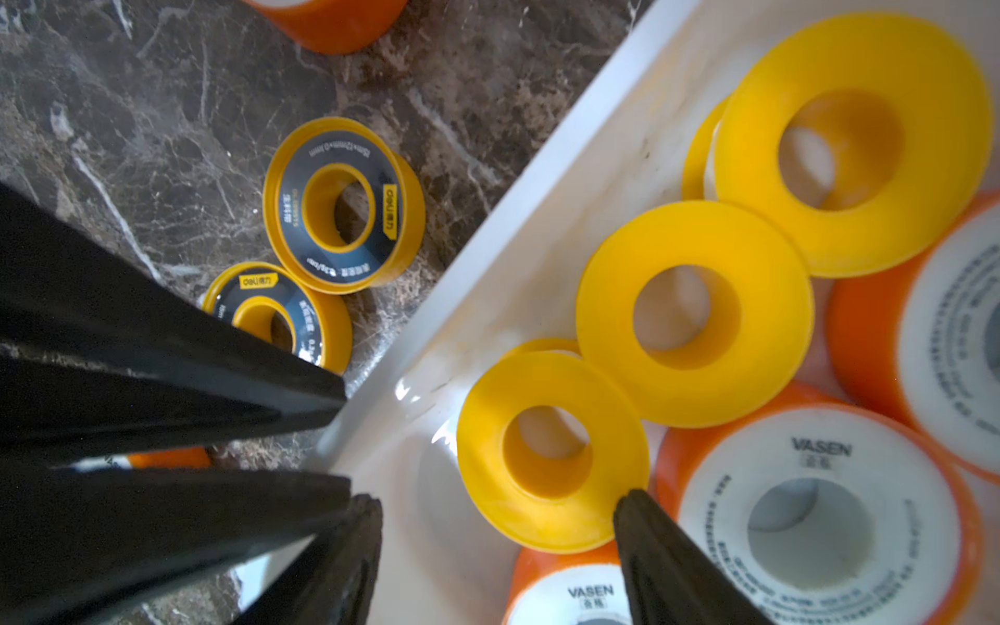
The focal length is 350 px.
How far is the crisp yellow spool at <547, 500> from me, looking through this camera, in centimeters? Answer in JSON. -> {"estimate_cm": 10.5}
How far left/right must the TCP travel to sit in line with the orange spool at <335, 27>, in centimeters? Answer in JSON. Count right as positive. -> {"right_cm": -5.8}
Where is the crisp yellow spool at <547, 500> left-right relative to the gripper fingers, and how far, in centimeters? Answer in JSON. Count right as positive. -> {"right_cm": 1.4}
Up or down, in the image from the gripper's camera, to point the fingers at the plain yellow spool at <699, 385>? Answer in JSON. -> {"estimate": "up"}
Is the plain yellow spool at <699, 385> located at the right of the gripper, in this picture? Answer in JSON. -> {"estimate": true}
Along the tool's pointing axis, how far past the tip is the plain yellow spool at <699, 385>, in centimeters? Answer in JSON. -> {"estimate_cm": 1.5}
